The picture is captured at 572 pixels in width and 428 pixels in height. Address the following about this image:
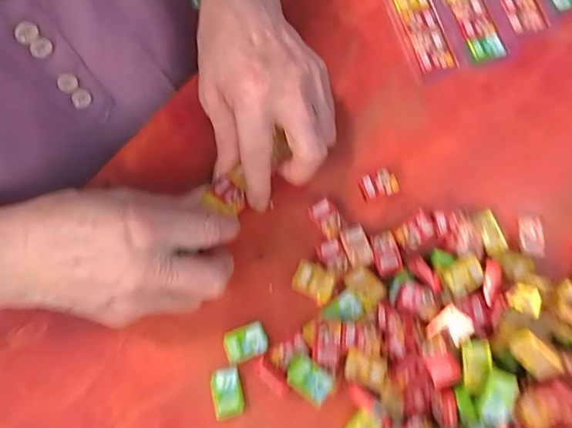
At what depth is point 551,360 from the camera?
0.252 meters

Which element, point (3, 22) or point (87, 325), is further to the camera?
point (87, 325)

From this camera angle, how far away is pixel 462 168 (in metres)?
0.324

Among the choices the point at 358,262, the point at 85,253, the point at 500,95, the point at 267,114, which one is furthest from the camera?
the point at 500,95

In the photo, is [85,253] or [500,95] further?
[500,95]

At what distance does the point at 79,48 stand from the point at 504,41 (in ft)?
1.008

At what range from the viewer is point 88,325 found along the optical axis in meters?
0.291

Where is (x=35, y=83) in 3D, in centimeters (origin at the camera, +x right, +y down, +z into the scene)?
(-15.8, -8.2, 27.9)

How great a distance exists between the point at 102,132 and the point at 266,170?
134 mm

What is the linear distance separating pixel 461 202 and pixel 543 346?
10.5 centimetres

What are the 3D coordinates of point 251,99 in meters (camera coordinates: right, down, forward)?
(-0.020, -0.067, 0.261)

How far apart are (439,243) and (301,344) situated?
115 mm

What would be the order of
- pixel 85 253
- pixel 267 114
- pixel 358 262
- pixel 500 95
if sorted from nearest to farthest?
pixel 85 253 < pixel 267 114 < pixel 358 262 < pixel 500 95

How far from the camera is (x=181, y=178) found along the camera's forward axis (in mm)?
314

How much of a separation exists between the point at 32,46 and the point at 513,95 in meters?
0.332

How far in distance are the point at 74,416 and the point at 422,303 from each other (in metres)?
0.229

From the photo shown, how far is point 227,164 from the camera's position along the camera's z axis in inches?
11.76

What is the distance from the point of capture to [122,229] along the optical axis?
23.4 centimetres

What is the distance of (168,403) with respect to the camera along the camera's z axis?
282 mm

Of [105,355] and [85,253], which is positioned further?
[105,355]

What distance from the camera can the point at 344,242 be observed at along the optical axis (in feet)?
0.988

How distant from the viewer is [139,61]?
1.007 ft

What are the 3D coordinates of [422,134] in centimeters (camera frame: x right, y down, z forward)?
(10.1, -5.9, 33.0)
